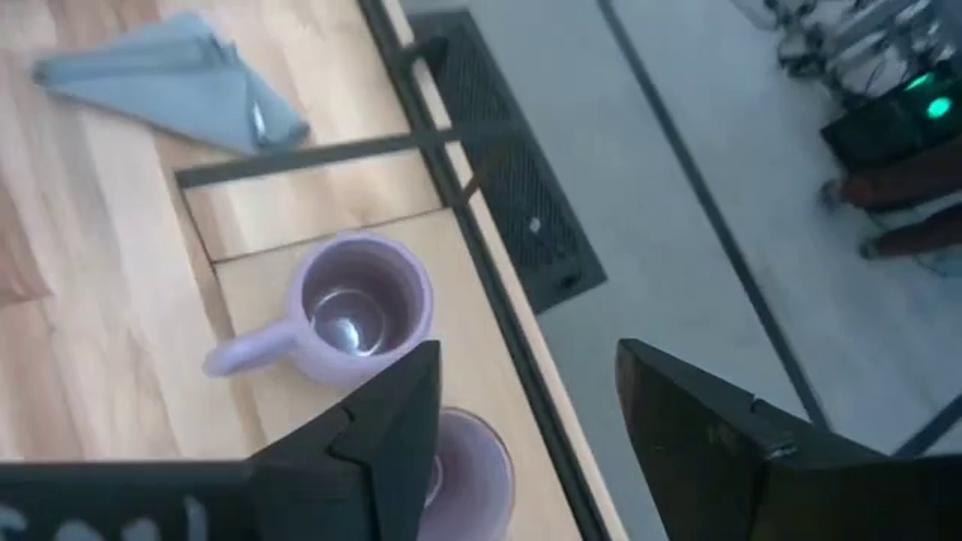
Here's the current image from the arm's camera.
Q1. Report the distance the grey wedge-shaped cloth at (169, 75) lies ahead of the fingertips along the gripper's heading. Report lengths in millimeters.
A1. The grey wedge-shaped cloth at (169, 75): 334 mm.

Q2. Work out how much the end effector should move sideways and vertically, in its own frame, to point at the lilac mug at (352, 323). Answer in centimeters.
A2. Go 11 cm to the left and 11 cm down.

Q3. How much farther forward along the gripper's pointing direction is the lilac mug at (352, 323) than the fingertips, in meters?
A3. Still 0.23 m.

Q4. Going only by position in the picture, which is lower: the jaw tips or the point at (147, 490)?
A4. The point at (147, 490) is lower in the picture.

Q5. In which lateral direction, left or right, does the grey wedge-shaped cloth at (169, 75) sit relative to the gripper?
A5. Left.

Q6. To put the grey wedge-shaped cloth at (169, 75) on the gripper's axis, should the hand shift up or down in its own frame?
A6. You'd move up.

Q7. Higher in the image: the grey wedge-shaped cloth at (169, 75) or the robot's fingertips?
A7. In the image, the grey wedge-shaped cloth at (169, 75) appears higher than the robot's fingertips.

